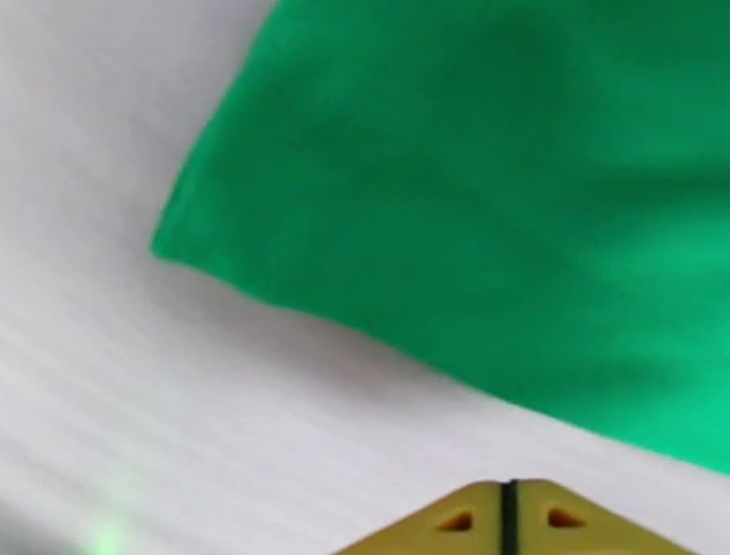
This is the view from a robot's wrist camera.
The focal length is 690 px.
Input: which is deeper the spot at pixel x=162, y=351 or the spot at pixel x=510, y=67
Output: the spot at pixel x=162, y=351
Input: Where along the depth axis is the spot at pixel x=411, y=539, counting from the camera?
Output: roughly 7.7 centimetres
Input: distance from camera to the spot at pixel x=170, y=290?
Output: roughly 10.0 centimetres
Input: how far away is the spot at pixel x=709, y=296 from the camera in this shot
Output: roughly 9.9 centimetres
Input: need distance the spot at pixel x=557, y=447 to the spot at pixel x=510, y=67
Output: roughly 7.0 centimetres
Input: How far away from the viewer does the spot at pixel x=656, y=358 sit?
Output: roughly 10.6 centimetres
